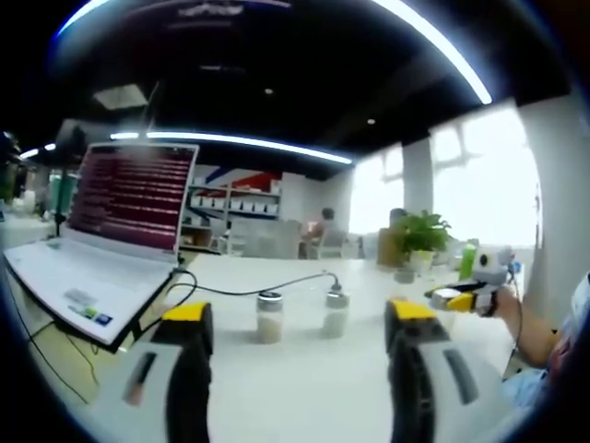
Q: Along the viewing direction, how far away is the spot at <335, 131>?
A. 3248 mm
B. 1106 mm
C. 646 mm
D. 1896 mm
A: A
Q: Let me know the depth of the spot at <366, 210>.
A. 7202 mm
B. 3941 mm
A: B
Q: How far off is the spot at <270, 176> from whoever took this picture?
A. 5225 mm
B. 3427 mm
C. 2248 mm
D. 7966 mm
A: A
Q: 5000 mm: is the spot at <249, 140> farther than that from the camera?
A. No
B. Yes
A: A
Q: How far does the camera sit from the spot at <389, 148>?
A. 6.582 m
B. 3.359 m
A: B
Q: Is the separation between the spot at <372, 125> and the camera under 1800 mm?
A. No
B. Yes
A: A
